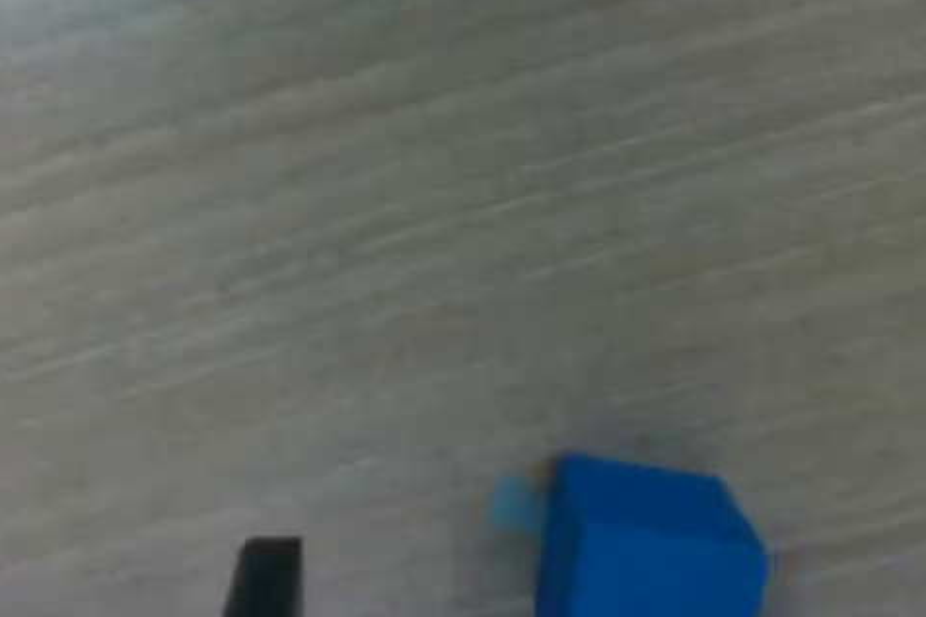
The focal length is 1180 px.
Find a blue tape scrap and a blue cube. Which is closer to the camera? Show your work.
Blue tape scrap: at (520, 505), depth ≈ 18.5 cm
Blue cube: at (641, 540), depth ≈ 15.8 cm
Depths: 15.8 < 18.5
Answer: blue cube
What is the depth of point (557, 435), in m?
0.183
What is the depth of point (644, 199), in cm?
17.8
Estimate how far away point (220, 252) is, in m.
0.182
